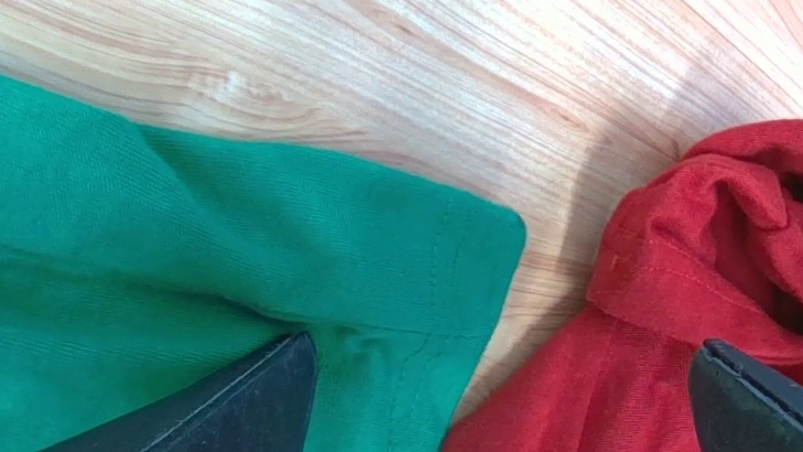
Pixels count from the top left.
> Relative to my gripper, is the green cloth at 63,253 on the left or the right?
For the green cloth at 63,253, it's left.
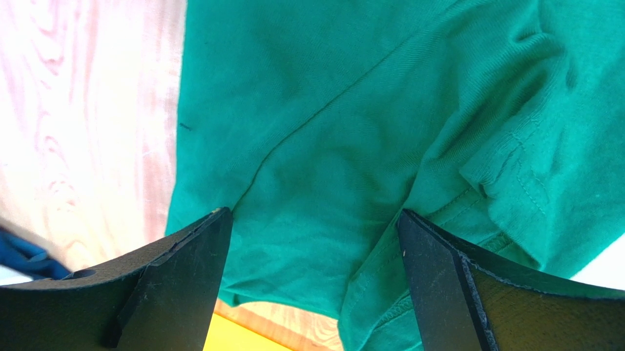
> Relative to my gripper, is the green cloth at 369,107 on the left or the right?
For the green cloth at 369,107, it's right.
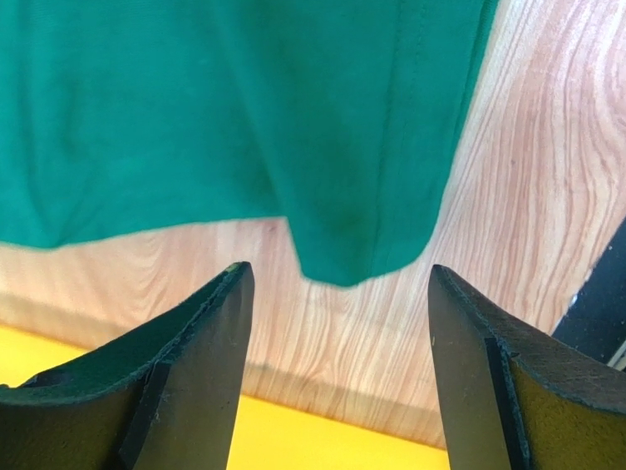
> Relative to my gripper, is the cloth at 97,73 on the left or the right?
For the cloth at 97,73, it's left.
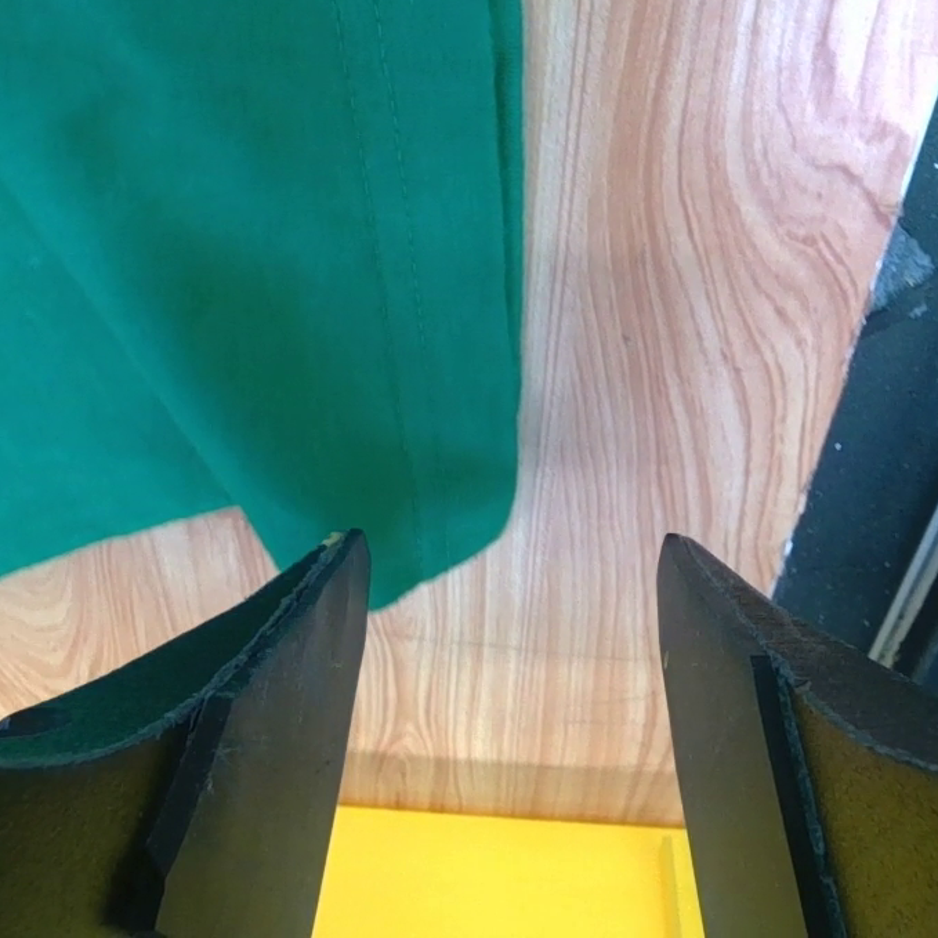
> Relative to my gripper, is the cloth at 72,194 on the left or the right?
For the cloth at 72,194, it's left.
